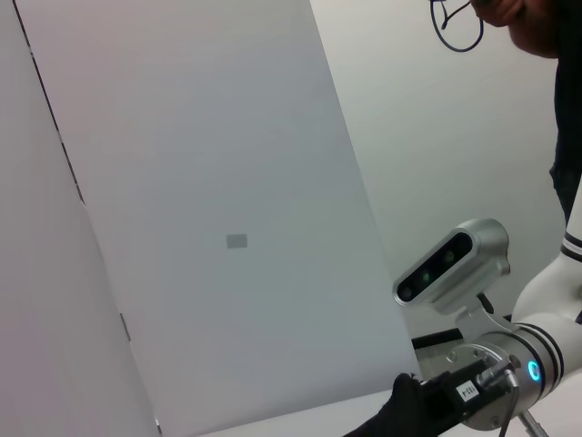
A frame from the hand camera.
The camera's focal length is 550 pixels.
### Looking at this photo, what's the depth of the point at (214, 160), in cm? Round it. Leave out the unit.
80

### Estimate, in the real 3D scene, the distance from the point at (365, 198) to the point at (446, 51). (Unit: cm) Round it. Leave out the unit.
171

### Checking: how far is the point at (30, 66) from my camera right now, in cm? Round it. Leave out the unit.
80

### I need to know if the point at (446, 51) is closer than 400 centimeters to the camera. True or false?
true

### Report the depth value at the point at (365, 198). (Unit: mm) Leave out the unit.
786

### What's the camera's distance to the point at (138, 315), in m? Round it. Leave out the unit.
0.83

